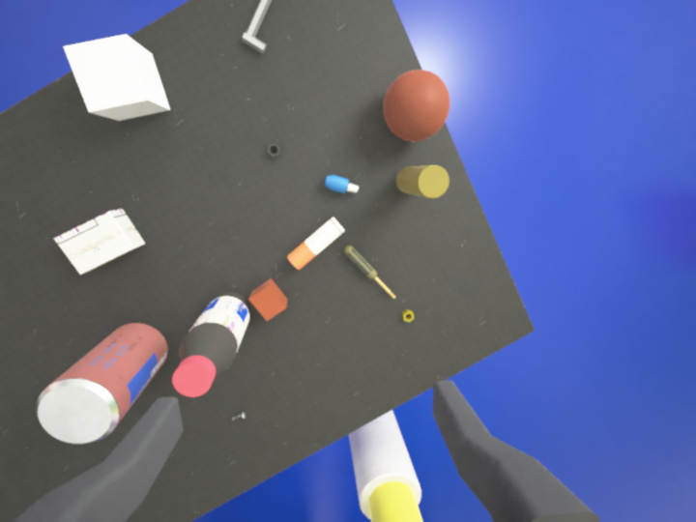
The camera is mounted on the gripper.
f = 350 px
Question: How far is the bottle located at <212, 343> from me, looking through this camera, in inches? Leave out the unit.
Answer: 12.1

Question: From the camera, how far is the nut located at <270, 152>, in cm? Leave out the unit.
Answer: 37.4

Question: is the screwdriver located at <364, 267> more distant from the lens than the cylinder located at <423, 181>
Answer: Yes

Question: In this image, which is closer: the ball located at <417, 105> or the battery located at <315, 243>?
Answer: ball

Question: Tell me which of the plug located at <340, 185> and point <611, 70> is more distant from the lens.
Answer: point <611, 70>

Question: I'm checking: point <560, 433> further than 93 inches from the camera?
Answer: No

